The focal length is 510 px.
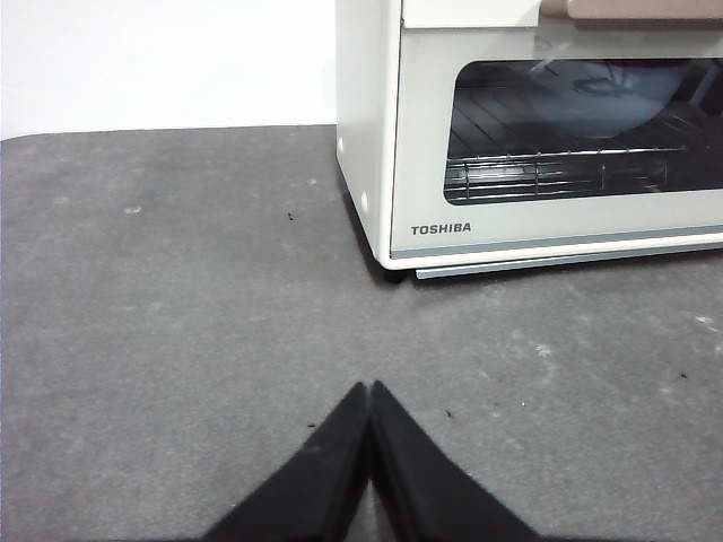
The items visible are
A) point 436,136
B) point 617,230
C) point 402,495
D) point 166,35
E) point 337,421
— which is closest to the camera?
point 402,495

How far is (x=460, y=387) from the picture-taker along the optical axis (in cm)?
29.7

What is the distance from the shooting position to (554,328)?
0.345 m

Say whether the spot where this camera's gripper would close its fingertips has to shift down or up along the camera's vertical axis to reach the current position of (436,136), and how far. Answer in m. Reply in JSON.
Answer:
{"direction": "up", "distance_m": 0.110}

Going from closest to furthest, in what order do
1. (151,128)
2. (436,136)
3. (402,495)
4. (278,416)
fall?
(402,495) < (278,416) < (436,136) < (151,128)

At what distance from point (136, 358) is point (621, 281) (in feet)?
1.138

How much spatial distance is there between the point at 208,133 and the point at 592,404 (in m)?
0.564

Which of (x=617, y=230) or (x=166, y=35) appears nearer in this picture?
(x=617, y=230)

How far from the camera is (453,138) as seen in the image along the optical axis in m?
0.309

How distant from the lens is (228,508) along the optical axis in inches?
9.09

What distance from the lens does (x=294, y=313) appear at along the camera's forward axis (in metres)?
0.352

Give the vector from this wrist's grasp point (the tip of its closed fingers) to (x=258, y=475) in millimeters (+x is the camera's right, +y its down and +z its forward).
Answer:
(-54, 68, 122)

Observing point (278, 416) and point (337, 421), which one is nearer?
point (337, 421)

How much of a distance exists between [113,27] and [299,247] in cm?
38.5

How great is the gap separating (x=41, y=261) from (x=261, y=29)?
0.376 metres

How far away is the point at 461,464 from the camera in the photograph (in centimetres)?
25.4

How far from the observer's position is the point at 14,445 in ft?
0.841

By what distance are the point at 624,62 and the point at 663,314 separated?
0.567ft

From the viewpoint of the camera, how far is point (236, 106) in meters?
0.660

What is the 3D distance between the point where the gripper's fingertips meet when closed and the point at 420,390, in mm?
177

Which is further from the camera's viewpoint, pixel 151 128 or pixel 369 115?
pixel 151 128

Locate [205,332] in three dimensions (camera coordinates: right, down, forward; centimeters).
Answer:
(-10.7, 3.9, 33.2)

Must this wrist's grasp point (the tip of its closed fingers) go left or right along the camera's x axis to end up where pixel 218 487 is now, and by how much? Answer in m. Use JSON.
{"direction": "left", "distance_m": 0.071}

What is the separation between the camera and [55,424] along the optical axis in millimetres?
268

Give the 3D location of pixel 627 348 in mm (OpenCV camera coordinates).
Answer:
(164, 49, 329)

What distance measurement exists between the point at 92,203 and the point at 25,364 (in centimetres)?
22.5

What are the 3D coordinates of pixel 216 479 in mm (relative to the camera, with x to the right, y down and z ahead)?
(-72, 98, 243)
